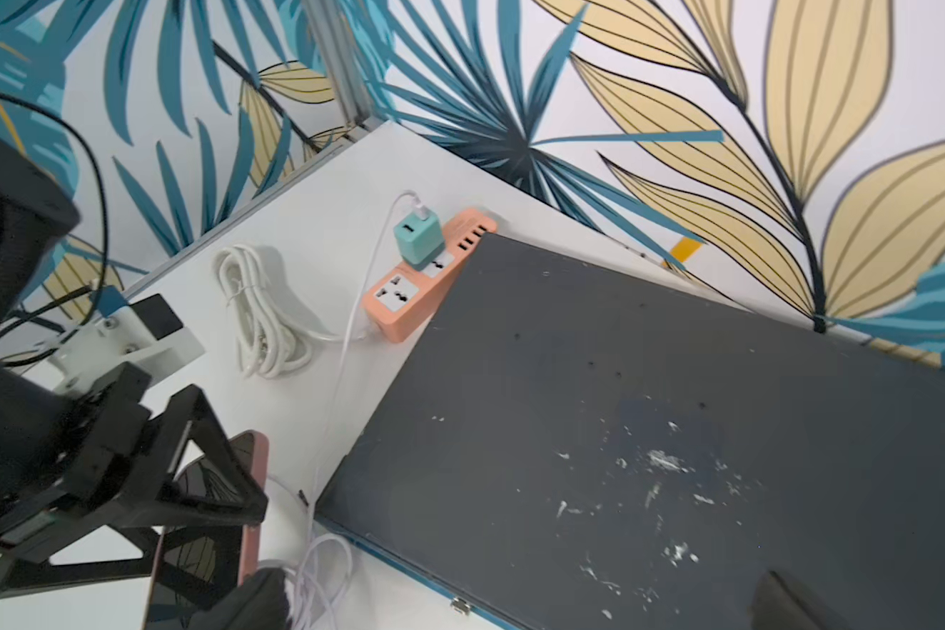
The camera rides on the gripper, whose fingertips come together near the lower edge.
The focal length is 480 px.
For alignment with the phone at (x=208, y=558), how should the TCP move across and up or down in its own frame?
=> 17.0 centimetres to the left and 13.6 centimetres down
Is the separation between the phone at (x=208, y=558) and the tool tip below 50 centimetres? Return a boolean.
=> true
